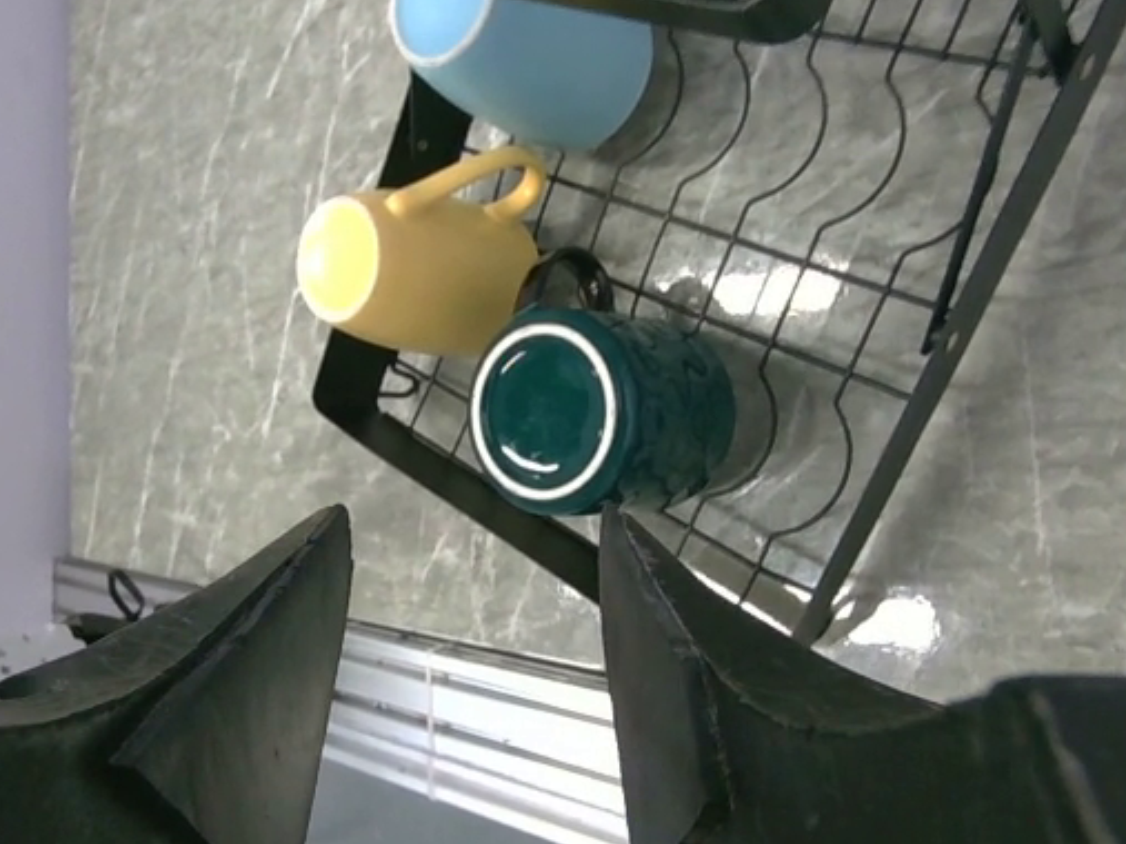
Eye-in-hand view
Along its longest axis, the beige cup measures 11.8 centimeters.
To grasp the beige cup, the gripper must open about 8.0 centimeters.
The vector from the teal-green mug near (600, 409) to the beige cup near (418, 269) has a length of 11.7 centimeters.
